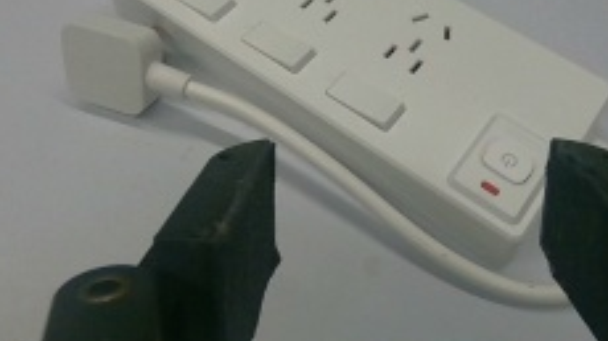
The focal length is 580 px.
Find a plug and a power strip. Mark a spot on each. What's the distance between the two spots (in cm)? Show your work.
Plug: at (112, 48), depth ≈ 22.2 cm
Power strip: at (432, 99), depth ≈ 22.2 cm
Difference in the image plane ≈ 12.5 cm
Depth difference = 22.2 - 22.2 = 0.0 cm
Total distance = √(difference in the image plane² + depth difference²) = √(12.5² + 0.0²) = 12.5 cm
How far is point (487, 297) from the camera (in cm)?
20.9
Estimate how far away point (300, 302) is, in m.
0.205
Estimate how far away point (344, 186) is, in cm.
21.3
